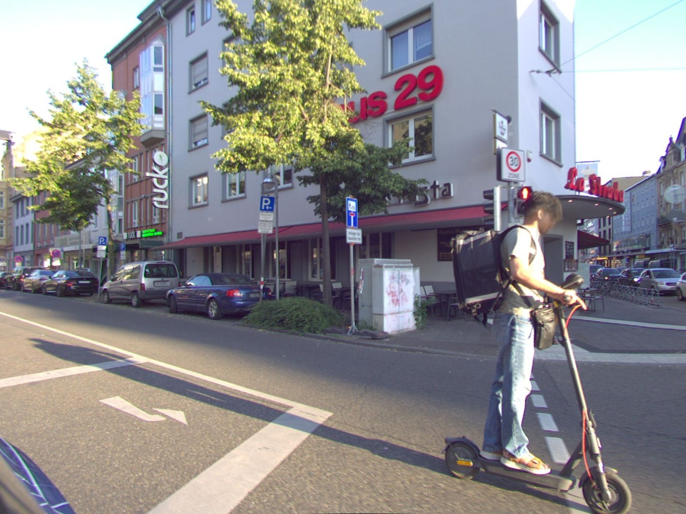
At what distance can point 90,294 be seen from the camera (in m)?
23.8

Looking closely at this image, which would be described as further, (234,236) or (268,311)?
(234,236)

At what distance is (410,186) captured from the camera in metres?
11.4

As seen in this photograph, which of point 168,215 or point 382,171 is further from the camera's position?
point 168,215

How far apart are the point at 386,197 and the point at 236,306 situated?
17.1 ft

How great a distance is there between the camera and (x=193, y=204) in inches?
932

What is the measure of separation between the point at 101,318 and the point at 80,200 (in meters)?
9.76

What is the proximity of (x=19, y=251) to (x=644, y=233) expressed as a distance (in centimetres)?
9287

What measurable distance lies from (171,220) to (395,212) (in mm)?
15901

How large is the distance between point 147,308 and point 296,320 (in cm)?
1037

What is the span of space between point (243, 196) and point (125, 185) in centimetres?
1363

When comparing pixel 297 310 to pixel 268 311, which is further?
pixel 268 311

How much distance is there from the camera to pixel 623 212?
12962mm

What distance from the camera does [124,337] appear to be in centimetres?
967

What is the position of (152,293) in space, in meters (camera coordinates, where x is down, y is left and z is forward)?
(1.38, 7.34, 16.97)

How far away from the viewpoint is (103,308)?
17.9m

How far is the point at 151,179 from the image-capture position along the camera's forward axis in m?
24.4

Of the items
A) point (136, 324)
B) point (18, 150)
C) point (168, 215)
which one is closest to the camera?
point (136, 324)

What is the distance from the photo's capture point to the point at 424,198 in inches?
519

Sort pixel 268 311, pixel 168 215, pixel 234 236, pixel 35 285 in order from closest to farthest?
pixel 268 311
pixel 234 236
pixel 168 215
pixel 35 285

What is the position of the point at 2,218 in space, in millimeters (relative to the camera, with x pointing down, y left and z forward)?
(-4658, 42345, 55494)

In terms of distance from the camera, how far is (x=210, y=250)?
22409mm

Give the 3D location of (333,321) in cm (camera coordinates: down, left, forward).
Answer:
(144, 22, 993)
